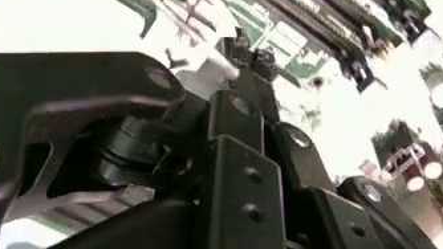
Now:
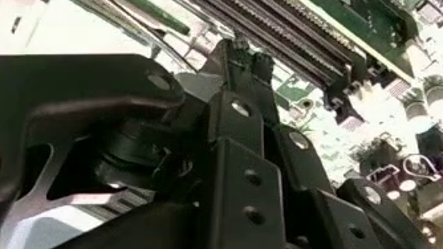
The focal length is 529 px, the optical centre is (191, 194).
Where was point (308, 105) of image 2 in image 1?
[319, 83]
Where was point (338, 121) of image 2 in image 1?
[359, 89]
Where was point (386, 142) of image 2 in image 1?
[405, 125]
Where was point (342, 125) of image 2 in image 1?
[364, 93]
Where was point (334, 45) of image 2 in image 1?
[352, 4]
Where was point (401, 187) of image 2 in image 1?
[424, 172]
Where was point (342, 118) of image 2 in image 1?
[363, 86]
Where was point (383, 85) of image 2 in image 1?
[412, 41]
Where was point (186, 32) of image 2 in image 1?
out of view
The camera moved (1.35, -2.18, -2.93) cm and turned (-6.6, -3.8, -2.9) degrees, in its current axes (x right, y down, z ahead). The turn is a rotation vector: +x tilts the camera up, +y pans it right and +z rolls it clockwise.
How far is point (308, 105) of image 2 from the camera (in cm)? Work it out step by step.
Match in image 1: (319, 83)
Lens distortion: small
Without the rotation = (319, 83) rotated by (6.6, 3.8, 2.9) degrees = (369, 23)
Disparity in y = 23 − 105 = -82 px
Pixels from centre = 23 − 194 = -171 px
Depth = (focal length × move down − pixels from centre × move ahead) ÷ disparity = (529 × (-2.18) − (-171) × (-2.93)) ÷ (-82) = (-1153.22 − 501.03) ÷ (-82) = -1654.25 ÷ (-82) = 20.2 cm
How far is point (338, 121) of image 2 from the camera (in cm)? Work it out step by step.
Match in image 1: (359, 89)
Lens distortion: small
Without the rotation = (359, 89) rotated by (6.6, 3.8, 2.9) degrees = (411, 31)
Disparity in y = 31 − 121 = -90 px
Pixels from centre = 31 − 194 = -163 px
Depth = (focal length × move down − pixels from centre × move ahead) ÷ disparity = (529 × (-2.18) − (-163) × (-2.93)) ÷ (-90) = (-1153.22 − 477.59) ÷ (-90) = -1630.81 ÷ (-90) = 18.1 cm
